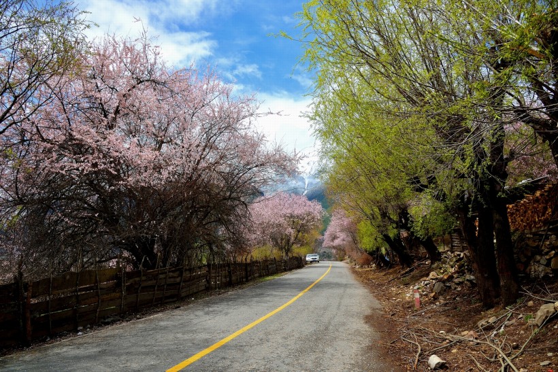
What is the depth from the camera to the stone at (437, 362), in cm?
487.5
